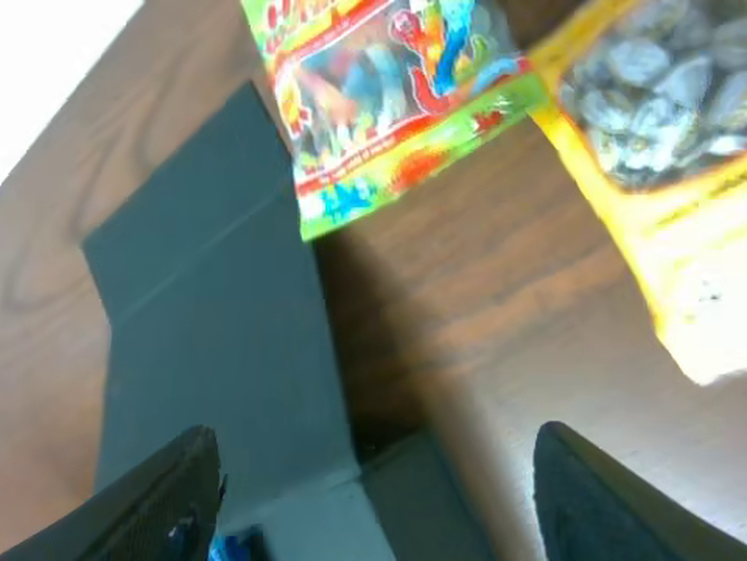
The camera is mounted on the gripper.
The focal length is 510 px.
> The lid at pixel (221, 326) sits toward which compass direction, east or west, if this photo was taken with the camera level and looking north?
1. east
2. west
2. west
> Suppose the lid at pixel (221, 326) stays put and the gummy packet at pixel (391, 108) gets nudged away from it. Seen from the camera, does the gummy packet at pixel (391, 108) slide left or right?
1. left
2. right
2. right
